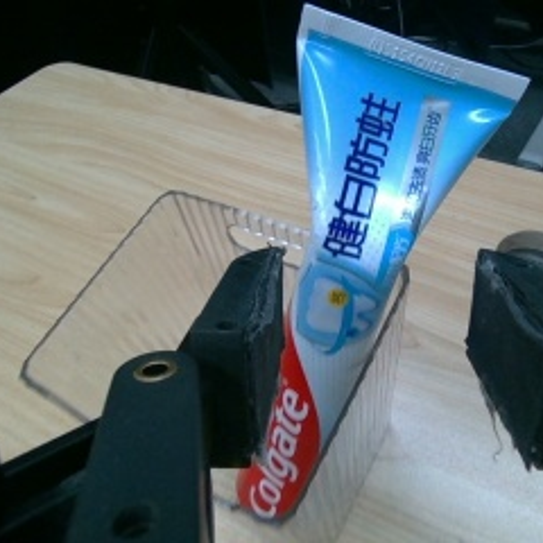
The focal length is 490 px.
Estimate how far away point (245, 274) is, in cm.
9.2
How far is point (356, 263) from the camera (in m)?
0.129
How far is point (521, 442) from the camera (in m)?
0.081
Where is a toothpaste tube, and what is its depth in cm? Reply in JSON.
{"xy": [408, 107], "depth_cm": 12.7}
